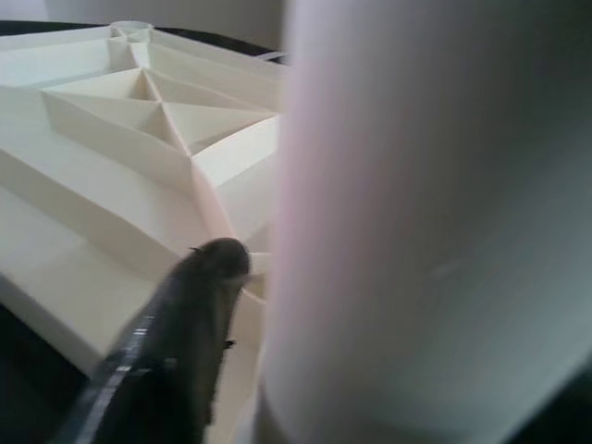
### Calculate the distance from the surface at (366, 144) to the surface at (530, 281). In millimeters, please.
31 mm

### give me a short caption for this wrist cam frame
White cylinder beside ribbed cream panel

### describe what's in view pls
A blurry white cylindrical object fills the right side, with a dark gripper finger at lower left and a cream plastic piece with raised ribs behind them.

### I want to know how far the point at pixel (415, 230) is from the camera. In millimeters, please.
53 mm

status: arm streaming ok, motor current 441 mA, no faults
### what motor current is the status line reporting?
441 mA

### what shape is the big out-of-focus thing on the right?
It looks like a smooth, upright cylinder.

